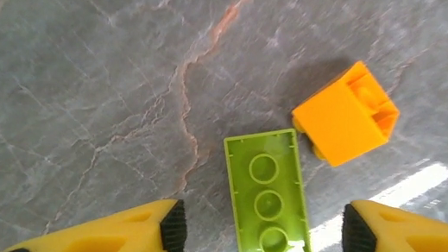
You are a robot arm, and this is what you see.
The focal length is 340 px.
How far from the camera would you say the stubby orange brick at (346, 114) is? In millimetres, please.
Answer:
About 140 mm
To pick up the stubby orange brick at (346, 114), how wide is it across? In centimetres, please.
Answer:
About 4.3 cm
